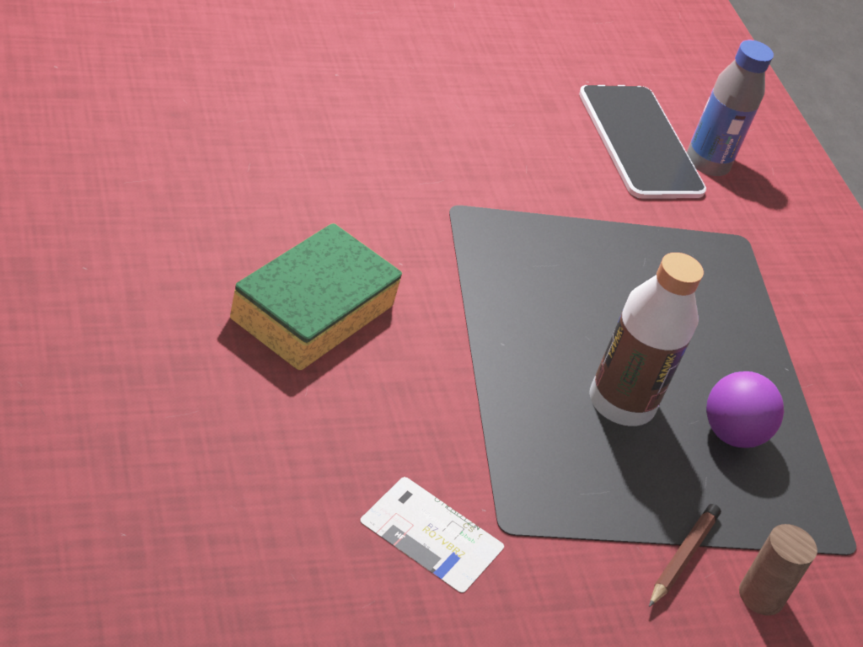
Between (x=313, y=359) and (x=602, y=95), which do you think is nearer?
(x=313, y=359)

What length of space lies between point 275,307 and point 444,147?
0.303 metres

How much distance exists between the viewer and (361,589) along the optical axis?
100.8cm

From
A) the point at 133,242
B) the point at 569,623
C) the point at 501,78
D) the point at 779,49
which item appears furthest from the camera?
the point at 779,49

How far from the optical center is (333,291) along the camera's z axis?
1147mm

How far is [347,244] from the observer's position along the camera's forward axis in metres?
1.188

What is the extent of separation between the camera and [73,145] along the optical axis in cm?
125.4

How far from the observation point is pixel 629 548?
42.61 inches

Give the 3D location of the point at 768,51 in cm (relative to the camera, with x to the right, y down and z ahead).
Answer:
(29.2, -23.5, 135.2)

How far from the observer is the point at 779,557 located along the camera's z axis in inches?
40.51

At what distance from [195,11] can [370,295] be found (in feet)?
1.355

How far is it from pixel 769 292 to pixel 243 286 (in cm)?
45.9

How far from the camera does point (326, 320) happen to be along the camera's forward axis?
112.5 cm

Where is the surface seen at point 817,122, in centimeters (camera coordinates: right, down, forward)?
(69.9, -36.5, 283.1)

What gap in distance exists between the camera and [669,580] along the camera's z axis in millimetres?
1055

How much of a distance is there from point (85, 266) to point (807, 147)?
27.84 inches

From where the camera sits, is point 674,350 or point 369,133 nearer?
point 674,350
